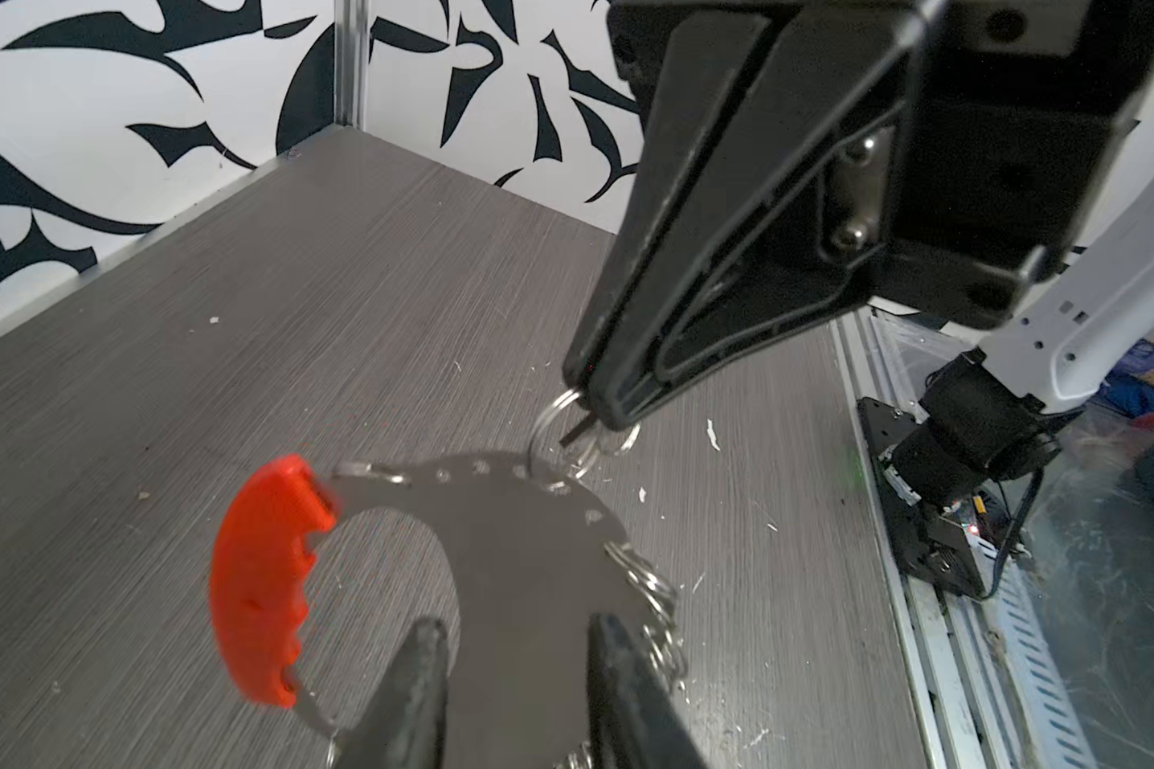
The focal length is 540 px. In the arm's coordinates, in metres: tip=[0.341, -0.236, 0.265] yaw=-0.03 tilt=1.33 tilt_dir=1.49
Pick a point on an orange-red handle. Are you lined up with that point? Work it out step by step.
Orange-red handle: at (262, 560)
Spot straight below the gripper: below the picture
Error right in the picture ≈ -0.057 m
Error up in the picture ≈ 0.034 m
Picture right, in the arm's axes = (cos(yaw), sin(yaw)) = (cos(-0.03), sin(-0.03)) = (1.000, -0.030)
Picture up, in the arm's axes = (-sin(yaw), cos(yaw)) = (0.030, 1.000)
Move = error right × picture right + error up × picture up = -0.057 × (1.000, -0.030) + 0.034 × (0.030, 1.000) = (-0.056, 0.036) m
New position = tip + move = (0.341, -0.236) + (-0.056, 0.036) = (0.285, -0.200) m
Distance to move = √((-0.056)² + 0.036²) = 0.067 m
Lined up (within 0.02 m)? 0.067 ≥ 0.02, so no
